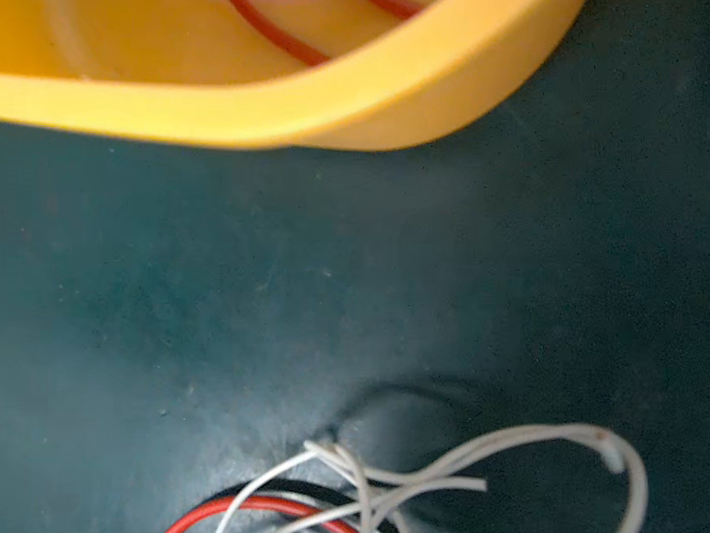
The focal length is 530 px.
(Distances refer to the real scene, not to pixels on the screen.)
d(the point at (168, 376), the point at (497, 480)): 0.090 m
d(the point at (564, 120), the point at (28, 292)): 0.158 m
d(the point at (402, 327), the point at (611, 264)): 0.044 m
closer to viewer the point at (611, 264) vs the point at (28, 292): the point at (611, 264)
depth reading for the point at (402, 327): 0.124 m
